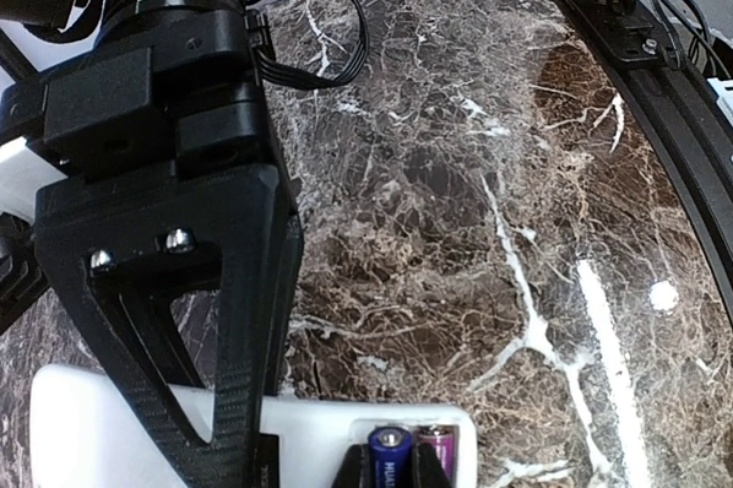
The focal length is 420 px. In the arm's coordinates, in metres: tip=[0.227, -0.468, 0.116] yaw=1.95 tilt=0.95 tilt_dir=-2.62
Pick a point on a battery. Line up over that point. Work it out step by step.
Battery: pixel (390, 443)
Going straight down, the gripper lands at: (392, 460)
Offset right in the image ≈ 0.001 m
Offset up in the image ≈ 0.004 m
Image right, in the arm's axes = (cos(yaw), sin(yaw)) = (cos(1.95), sin(1.95)) = (-0.370, 0.929)
Image up, in the arm's axes = (-sin(yaw), cos(yaw)) = (-0.929, -0.370)
Move = offset right × image right + offset up × image up = 0.001 × (-0.370, 0.929) + 0.004 × (-0.929, -0.370) = (-0.004, -0.001) m
New position = tip + move = (0.227, -0.468) + (-0.004, -0.001) = (0.223, -0.469) m
Length of the move = √((-0.004)² + (-0.001)²) = 0.004 m
Already lined up (within 0.02 m)? 0.004 < 0.02, so yes
